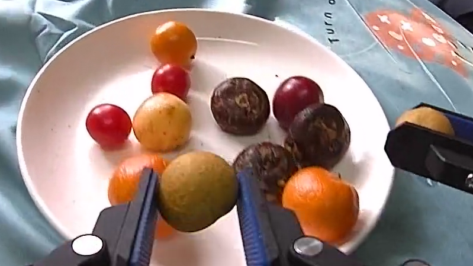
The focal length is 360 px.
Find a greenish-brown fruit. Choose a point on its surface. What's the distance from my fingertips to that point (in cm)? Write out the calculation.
Where the fingertips would meet: pixel (195, 179), depth: about 13.1 cm
Greenish-brown fruit: pixel (198, 192), depth: about 10.8 cm
Ahead = object depth - fingertip depth = 10.8 - 13.1 = -2.3 cm
Right of the fingertips: about 0.1 cm
Down from the fingertips: about -0.2 cm
Distance = sqrt(ahead^2 + right^2 + down^2) = sqrt((-2.3)^2 + 0.1^2 + (-0.2)^2) = 2.3 cm
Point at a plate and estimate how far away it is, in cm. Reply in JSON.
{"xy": [78, 124], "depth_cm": 24.9}
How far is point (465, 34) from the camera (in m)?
0.413
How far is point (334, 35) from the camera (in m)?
0.368
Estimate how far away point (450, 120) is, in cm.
13.1
